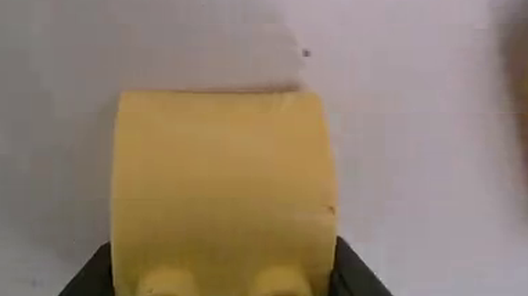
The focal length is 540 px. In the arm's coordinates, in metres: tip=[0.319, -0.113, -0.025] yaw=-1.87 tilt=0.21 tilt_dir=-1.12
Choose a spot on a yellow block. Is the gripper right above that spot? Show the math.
Yellow block: pixel (222, 179)
Spot straight below the gripper: (222, 269)
Offset right in the image ≈ -0.003 m
Offset up in the image ≈ 0.025 m
Image right, in the arm's axes = (cos(yaw), sin(yaw)) = (cos(-1.87), sin(-1.87)) = (-0.295, -0.956)
Image up, in the arm's axes = (-sin(yaw), cos(yaw)) = (0.956, -0.295)
Move = offset right * image right + offset up * image up = -0.003 * (-0.295, -0.956) + 0.025 * (0.956, -0.295) = (0.025, -0.005) m
Goal = tip + move = (0.319, -0.113) + (0.025, -0.005) = (0.344, -0.118) m
Distance to move = sqrt(0.025^2 + (-0.005)^2) = 0.025 m
Lined up (within 0.02 m)? 0.025 >= 0.02, so no
